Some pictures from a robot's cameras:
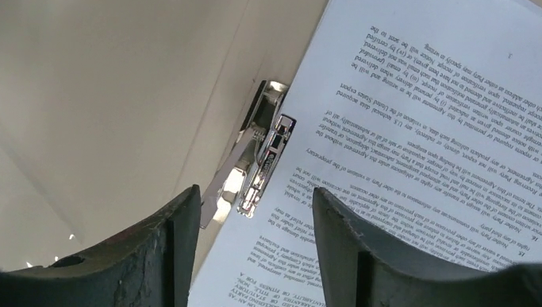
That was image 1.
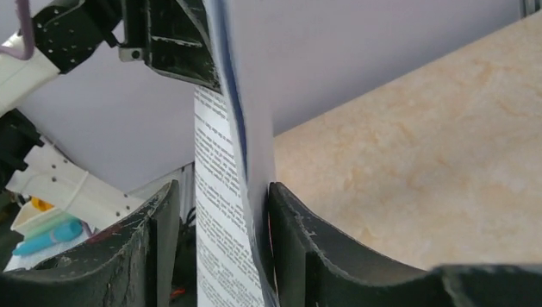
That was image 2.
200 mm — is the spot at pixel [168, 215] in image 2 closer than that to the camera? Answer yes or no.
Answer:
Yes
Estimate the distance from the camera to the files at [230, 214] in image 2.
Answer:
Its depth is about 230 mm.
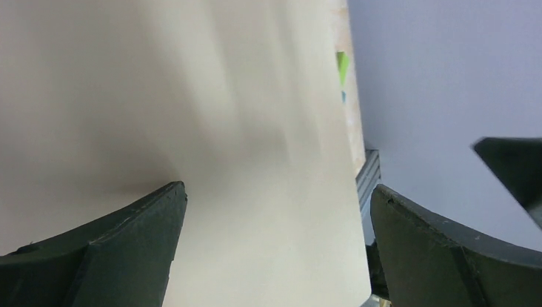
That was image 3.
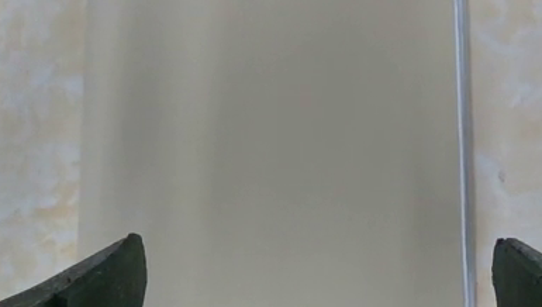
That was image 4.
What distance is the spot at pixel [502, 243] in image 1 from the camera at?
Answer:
Around 231 mm.
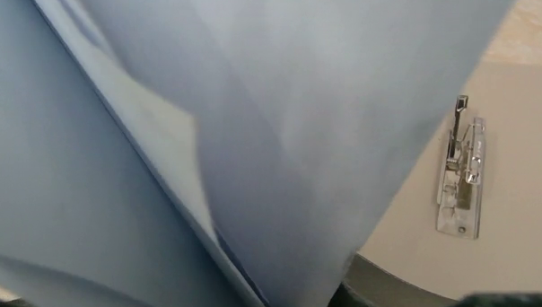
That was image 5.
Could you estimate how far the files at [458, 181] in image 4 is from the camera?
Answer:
It's roughly 317 mm from the lens.
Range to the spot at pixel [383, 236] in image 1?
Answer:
Roughly 95 mm.
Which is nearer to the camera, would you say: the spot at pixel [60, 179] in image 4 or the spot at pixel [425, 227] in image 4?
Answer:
The spot at pixel [425, 227] in image 4 is the nearer one.
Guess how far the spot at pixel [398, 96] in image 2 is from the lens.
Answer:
About 740 mm.
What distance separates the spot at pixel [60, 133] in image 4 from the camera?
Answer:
Around 435 mm.
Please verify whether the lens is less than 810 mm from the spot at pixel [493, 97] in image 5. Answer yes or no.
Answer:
Yes
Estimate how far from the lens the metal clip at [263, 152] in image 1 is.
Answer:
Maybe 215 mm.
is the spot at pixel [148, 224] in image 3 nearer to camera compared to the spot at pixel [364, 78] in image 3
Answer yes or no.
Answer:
Yes
